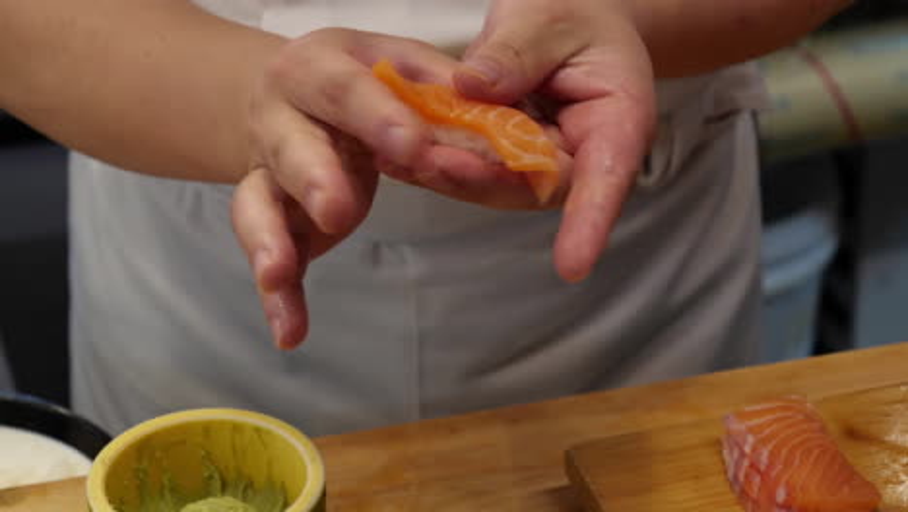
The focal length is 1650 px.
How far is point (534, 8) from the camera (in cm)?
60.2
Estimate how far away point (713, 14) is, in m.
0.709
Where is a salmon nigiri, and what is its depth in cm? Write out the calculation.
Position in the image: (482, 128)
Endpoints: (373, 68), (557, 171)
Size in pixels = sqrt((557 - 373)**2 + (171 - 68)**2) = 211 px
True size ~ 7.3 cm
Distance = focal length * true size / size in pixels = 1650 * 7.3 / 211 = 57.1 cm
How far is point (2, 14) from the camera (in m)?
0.691
